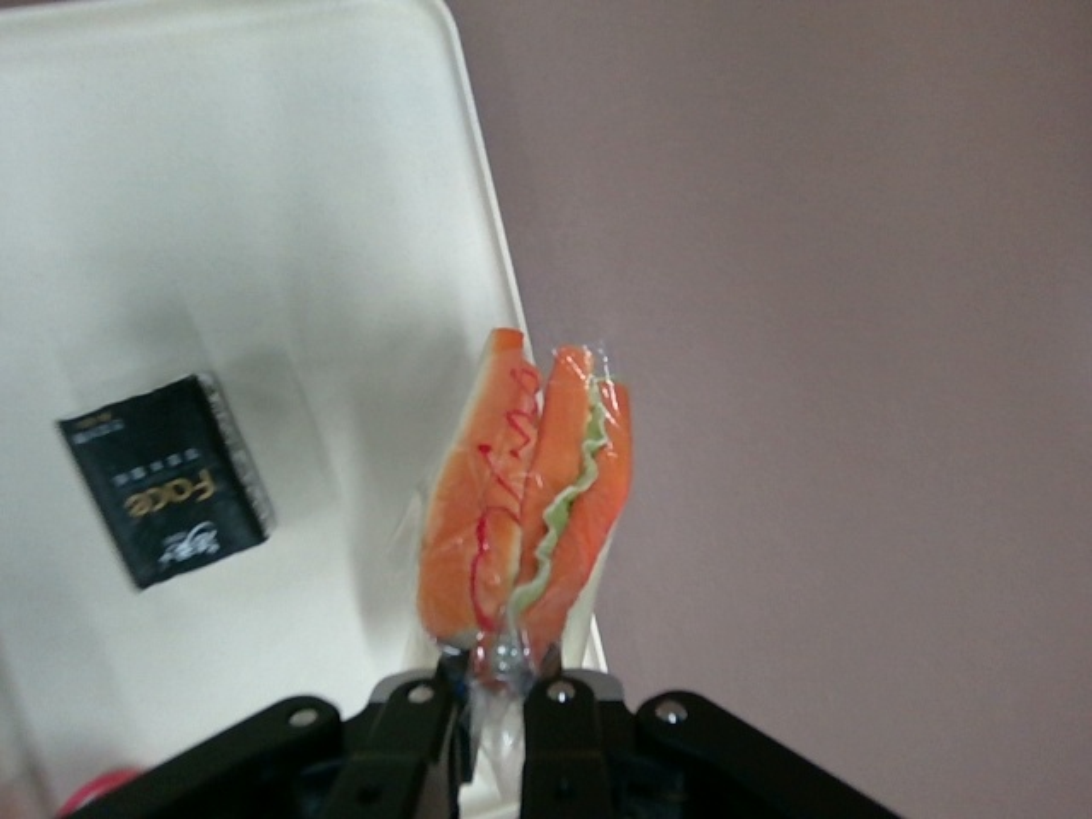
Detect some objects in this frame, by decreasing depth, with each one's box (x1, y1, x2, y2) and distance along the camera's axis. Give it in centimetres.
white plastic tray: [0, 0, 522, 807]; 27.7 cm
black tissue packet: [58, 374, 273, 589]; 25.2 cm

